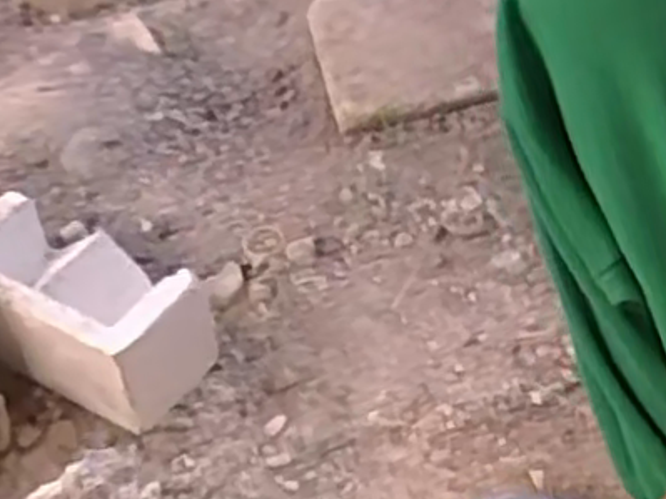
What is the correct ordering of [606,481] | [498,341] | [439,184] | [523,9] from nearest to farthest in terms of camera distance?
[523,9] → [606,481] → [498,341] → [439,184]

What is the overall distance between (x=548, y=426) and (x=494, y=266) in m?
0.17

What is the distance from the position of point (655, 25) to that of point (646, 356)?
0.15 meters

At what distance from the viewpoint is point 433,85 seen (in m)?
1.01

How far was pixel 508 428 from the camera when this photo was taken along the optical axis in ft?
2.61

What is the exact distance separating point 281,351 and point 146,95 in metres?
0.39

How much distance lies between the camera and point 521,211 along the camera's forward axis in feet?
3.09

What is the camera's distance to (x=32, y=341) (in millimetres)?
839

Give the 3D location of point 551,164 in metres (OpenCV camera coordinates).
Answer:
(0.091, -0.036, 0.442)

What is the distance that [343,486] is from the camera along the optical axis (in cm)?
79.1

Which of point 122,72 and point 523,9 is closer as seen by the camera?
point 523,9

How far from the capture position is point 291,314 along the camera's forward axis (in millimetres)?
902

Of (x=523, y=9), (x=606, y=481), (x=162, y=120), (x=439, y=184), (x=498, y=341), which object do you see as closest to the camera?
(x=523, y=9)

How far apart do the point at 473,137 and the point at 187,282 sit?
320 mm

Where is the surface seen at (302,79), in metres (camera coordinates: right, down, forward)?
(-0.030, -0.174, 1.104)

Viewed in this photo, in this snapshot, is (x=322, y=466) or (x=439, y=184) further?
(x=439, y=184)

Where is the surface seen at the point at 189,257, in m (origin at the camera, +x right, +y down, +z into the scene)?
(-0.126, 0.008, 0.957)

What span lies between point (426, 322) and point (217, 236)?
0.21 metres

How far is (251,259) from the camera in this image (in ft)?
3.08

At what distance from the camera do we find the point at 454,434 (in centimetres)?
80.2

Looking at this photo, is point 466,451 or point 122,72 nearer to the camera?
point 466,451

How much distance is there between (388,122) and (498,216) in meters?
0.14

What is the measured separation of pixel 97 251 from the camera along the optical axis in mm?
874
